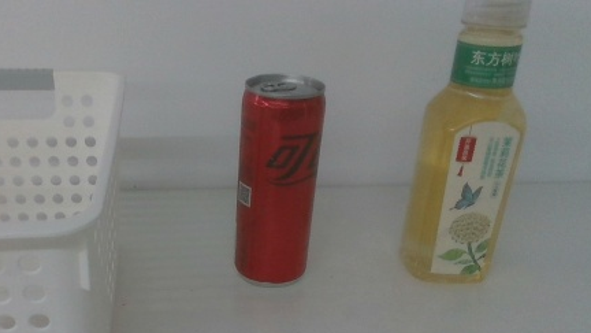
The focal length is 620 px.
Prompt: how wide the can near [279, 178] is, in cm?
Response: 5.2 cm

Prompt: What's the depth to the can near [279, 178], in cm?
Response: 41.4 cm

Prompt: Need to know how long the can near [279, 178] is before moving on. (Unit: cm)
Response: 14.9 cm

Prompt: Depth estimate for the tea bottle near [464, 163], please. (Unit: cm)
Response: 42.0 cm

